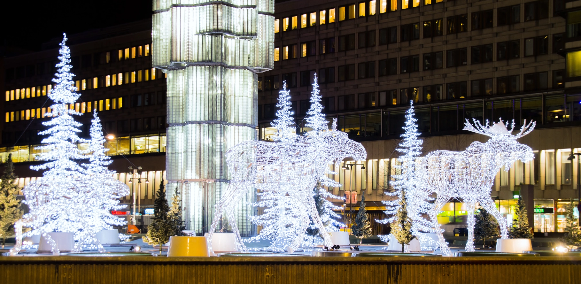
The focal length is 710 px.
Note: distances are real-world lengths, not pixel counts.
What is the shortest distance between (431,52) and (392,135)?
26.5 feet

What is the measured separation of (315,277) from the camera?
15273 mm

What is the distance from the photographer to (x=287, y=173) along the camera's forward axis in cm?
2624

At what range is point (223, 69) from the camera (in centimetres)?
3797

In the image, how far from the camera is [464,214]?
2416 inches

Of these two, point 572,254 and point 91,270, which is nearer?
point 91,270

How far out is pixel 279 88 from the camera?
7210 cm

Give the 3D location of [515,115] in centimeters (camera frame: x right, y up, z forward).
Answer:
(1847, 218, 5850)

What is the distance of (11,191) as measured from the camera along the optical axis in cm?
3566

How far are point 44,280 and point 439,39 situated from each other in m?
51.6

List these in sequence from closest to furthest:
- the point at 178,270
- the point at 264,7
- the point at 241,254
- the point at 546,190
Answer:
the point at 178,270 < the point at 241,254 < the point at 264,7 < the point at 546,190

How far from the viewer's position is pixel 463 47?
60.9 metres

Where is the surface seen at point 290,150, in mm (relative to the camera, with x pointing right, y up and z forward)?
(17, -319, 26207)

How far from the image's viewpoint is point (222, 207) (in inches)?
997

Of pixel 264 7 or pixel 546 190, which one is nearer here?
pixel 264 7

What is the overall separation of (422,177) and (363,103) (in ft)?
132

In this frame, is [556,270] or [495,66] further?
[495,66]

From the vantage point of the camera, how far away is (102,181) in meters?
26.9

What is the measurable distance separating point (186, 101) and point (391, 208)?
61.0ft

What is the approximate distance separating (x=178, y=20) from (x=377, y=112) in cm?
3187

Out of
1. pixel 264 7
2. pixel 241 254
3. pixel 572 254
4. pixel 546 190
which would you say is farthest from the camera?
pixel 546 190

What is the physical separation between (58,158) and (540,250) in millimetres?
24688

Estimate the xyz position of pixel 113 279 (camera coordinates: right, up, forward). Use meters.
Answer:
(-3.83, -2.99, 15.26)
